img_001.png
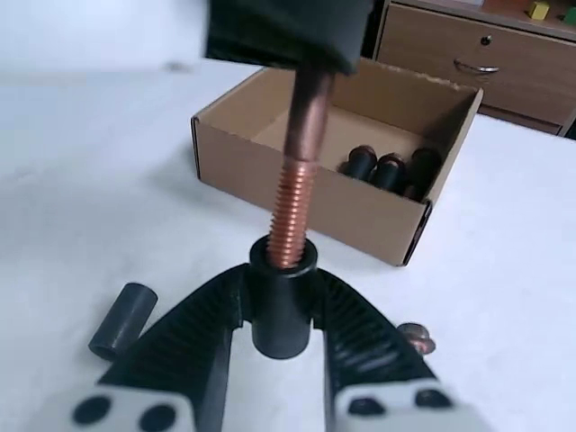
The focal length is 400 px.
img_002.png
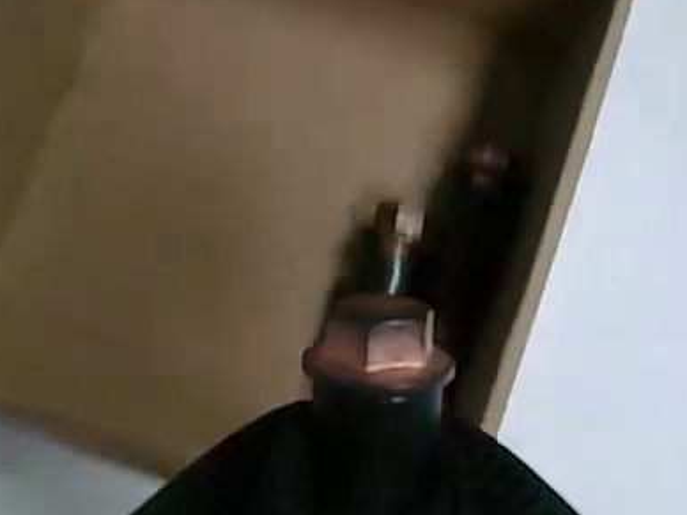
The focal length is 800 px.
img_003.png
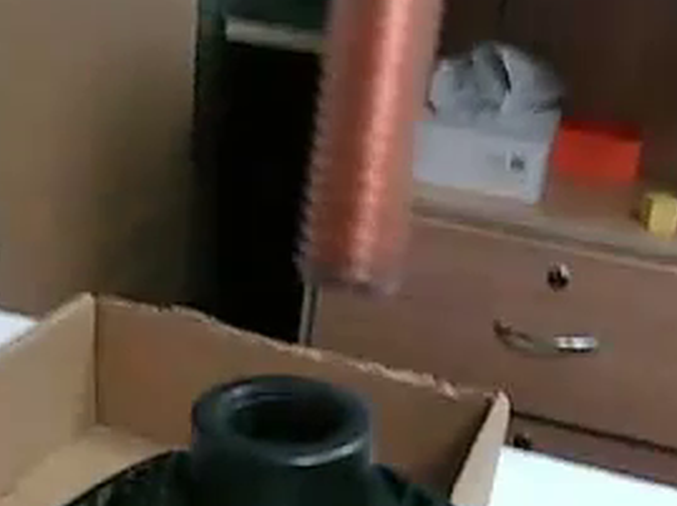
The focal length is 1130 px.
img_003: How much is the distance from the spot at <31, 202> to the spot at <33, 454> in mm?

951 millimeters

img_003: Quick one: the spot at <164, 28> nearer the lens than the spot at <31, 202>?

no

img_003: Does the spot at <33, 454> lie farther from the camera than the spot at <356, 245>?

yes

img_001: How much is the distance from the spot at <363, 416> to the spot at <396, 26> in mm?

1122 millimeters

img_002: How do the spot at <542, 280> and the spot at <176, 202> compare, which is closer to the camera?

the spot at <542, 280>

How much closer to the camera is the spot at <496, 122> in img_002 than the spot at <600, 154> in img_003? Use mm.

1058 millimeters

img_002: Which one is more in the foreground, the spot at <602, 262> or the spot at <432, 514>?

the spot at <432, 514>

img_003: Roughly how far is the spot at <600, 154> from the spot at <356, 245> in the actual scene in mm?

1249 millimeters

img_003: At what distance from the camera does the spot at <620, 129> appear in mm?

1342 millimeters

